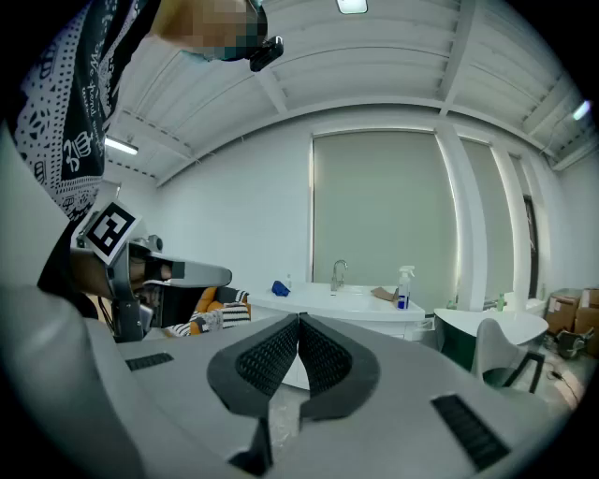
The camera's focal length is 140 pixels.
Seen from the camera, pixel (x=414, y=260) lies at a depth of 1.12 metres.
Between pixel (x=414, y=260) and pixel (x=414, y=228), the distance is 0.31 metres.
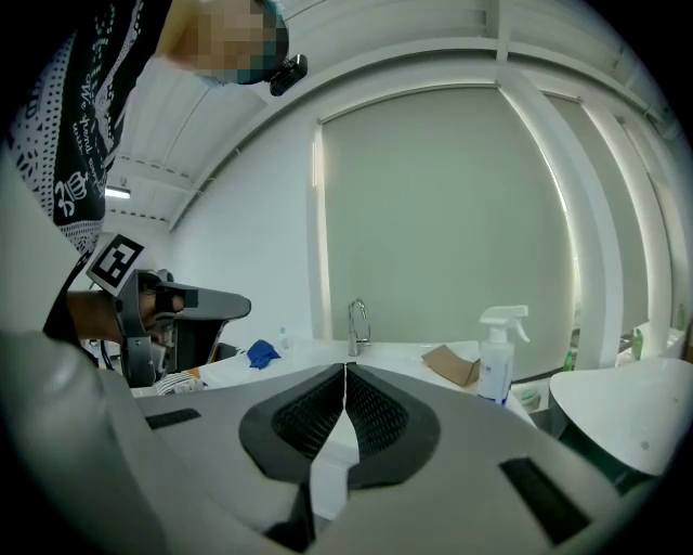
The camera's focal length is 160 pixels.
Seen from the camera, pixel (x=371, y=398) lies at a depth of 0.07 metres.
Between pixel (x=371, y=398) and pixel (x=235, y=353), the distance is 1.47 metres.
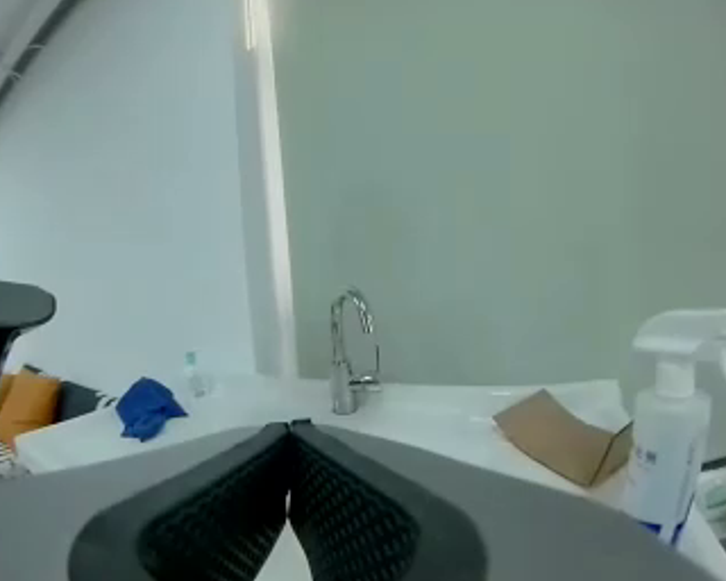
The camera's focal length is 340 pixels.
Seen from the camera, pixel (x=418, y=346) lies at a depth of 0.88 metres.
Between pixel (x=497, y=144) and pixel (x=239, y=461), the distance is 0.88 metres.
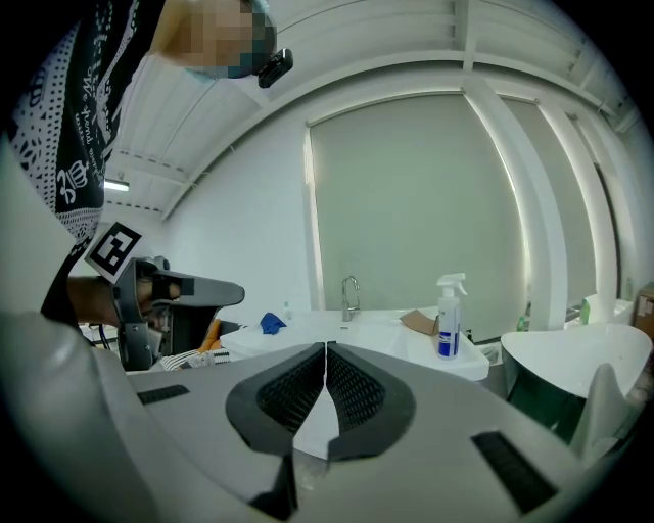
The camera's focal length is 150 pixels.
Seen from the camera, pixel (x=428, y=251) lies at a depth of 0.88 metres.
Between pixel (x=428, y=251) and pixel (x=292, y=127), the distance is 1.65 metres.
